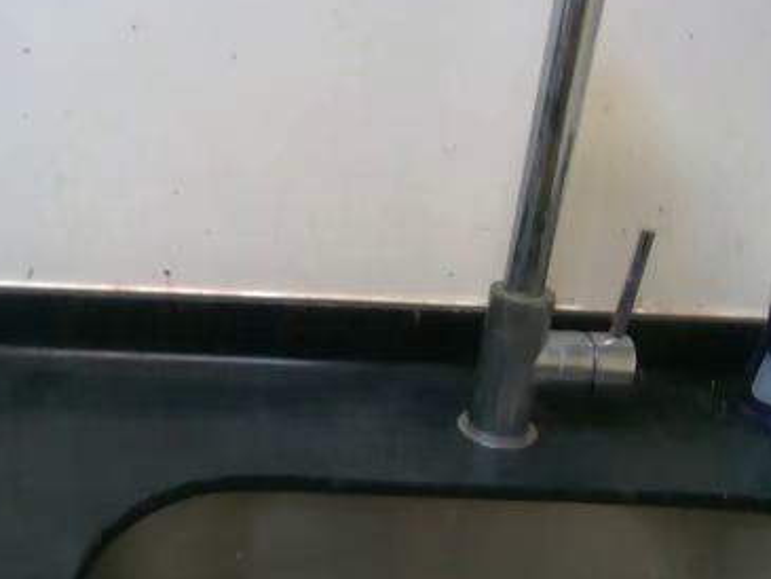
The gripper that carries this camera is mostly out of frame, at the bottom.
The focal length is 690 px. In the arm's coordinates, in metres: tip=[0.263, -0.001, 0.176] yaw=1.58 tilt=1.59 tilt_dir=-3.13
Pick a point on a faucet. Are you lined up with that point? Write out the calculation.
Faucet: at (539, 227)
Spot straight below the gripper: below the picture
Gap right in the picture ≈ 0.121 m
Gap up in the picture ≈ 0.284 m
Picture right, in the arm's axes = (cos(yaw), sin(yaw)) = (cos(1.58), sin(1.58)) = (-0.009, 1.000)
Picture up, in the arm's axes = (-sin(yaw), cos(yaw)) = (-1.000, -0.009)
Move = gap right × picture right + gap up × picture up = 0.121 × (-0.009, 1.000) + 0.284 × (-1.000, -0.009) = (-0.285, 0.118) m
Goal = tip + move = (0.263, -0.001) + (-0.285, 0.118) = (-0.022, 0.117) m
Length of the move = √((-0.285)² + 0.118²) = 0.308 m
Lined up (within 0.02 m)? 0.308 ≥ 0.02, so no
